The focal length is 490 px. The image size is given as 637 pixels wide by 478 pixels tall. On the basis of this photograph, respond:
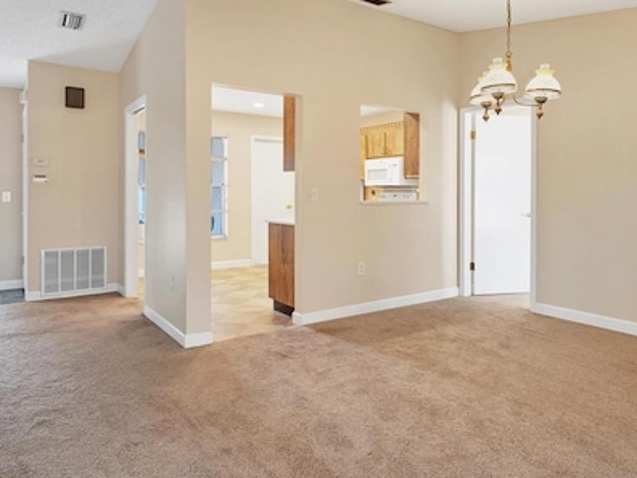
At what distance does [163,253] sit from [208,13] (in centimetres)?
204

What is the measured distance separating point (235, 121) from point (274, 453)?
6569 mm

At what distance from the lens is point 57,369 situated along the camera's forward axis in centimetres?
344

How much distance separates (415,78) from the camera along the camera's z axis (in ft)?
16.8

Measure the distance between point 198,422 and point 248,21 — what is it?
3.03 m

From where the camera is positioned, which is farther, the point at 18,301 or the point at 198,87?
the point at 18,301

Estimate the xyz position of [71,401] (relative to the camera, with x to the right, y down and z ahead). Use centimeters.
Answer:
(-143, 93, 293)

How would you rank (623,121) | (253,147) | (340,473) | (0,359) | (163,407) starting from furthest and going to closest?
(253,147) > (623,121) > (0,359) > (163,407) > (340,473)

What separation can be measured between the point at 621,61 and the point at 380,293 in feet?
9.94

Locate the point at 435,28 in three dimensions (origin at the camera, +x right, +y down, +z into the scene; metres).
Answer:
(1.26, -2.28, 5.19)

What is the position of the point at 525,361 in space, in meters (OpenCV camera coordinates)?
(1.48, 0.87, 3.61)

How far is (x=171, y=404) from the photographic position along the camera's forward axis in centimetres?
288

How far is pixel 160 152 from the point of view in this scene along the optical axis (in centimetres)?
433

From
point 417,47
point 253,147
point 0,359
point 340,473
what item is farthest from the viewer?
point 253,147

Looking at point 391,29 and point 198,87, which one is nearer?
point 198,87

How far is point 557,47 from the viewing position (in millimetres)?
4616

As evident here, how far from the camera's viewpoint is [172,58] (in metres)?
3.96

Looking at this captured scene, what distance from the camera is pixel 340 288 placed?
4.76 m

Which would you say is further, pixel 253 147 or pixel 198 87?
pixel 253 147

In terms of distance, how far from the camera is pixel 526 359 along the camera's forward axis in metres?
3.65

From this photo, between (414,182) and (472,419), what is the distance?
376 centimetres

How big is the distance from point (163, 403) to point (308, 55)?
120 inches

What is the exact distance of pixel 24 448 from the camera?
2416mm
